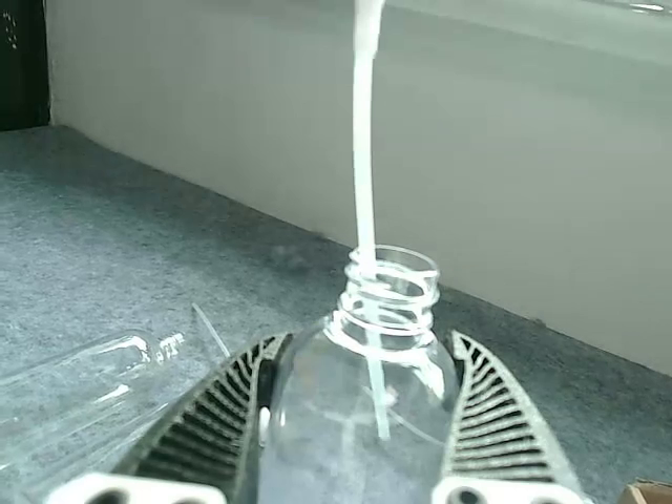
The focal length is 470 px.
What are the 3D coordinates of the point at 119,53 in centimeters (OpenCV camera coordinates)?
(-29.3, -25.6, 60.9)

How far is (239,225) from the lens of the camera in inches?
20.67

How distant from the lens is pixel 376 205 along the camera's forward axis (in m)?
0.51

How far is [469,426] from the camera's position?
0.10 meters

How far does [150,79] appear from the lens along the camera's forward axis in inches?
23.51

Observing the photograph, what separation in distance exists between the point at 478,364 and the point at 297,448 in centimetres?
4.7

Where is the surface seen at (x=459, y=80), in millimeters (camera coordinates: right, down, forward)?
(102, -158, 434)

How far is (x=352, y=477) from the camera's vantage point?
0.352 feet

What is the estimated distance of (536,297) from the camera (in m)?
0.46

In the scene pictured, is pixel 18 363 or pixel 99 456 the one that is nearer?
pixel 99 456

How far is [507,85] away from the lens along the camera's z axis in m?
0.42

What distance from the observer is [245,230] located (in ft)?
1.69

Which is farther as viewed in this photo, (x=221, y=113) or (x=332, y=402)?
(x=221, y=113)

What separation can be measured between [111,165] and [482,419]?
0.62 metres

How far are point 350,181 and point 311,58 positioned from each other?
0.432ft

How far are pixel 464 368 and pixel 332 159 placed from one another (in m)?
0.42

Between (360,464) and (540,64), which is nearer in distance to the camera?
(360,464)

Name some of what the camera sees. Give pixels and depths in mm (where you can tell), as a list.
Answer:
- thin tube (211, 331): 349 mm
- clear bottle (362, 390)
